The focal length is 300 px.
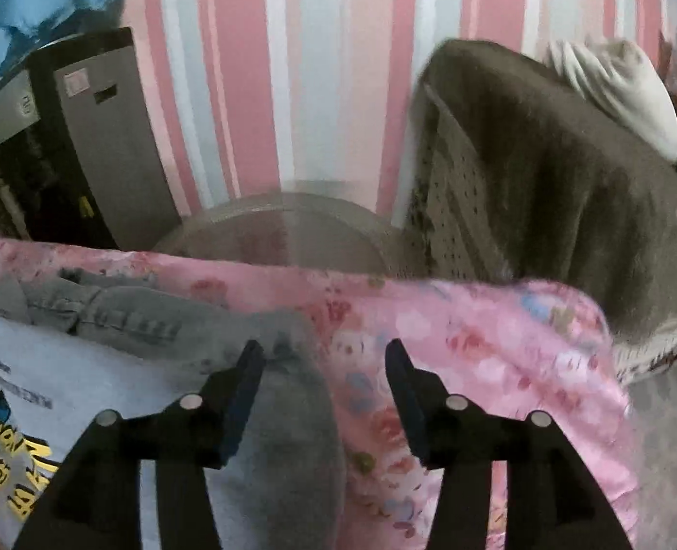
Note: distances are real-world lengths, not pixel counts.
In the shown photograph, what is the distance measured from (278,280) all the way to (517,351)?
0.684 feet

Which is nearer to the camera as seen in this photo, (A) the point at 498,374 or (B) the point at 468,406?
(B) the point at 468,406

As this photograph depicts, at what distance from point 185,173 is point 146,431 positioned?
78.2 cm

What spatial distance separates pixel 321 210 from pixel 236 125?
0.280 metres

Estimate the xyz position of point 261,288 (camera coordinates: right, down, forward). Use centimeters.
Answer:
(-6.5, 1.1, 24.7)

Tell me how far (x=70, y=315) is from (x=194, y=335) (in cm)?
12.1

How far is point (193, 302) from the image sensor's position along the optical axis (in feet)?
0.616

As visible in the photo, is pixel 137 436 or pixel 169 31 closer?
pixel 137 436

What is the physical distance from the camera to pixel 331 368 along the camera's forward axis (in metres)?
0.203

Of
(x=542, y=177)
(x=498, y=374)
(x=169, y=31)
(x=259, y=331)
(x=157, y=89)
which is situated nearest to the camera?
(x=259, y=331)

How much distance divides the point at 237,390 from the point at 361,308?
0.162 metres

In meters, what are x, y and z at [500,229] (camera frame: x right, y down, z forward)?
(0.170, -0.046, 0.279)

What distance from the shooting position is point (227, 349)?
0.158 meters

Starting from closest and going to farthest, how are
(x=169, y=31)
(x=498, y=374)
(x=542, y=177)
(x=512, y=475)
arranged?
(x=512, y=475), (x=498, y=374), (x=542, y=177), (x=169, y=31)

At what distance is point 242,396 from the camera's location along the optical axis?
0.281ft

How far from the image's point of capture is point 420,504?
135 mm

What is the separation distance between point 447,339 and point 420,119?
0.523 m

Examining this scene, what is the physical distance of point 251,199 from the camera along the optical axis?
2.305ft

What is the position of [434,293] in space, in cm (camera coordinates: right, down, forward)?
(8.1, 1.5, 24.3)

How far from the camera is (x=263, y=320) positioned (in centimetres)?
17.2

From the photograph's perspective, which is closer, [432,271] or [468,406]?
[468,406]

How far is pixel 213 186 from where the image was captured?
2.359 feet

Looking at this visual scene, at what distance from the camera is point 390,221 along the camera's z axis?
2.573 feet
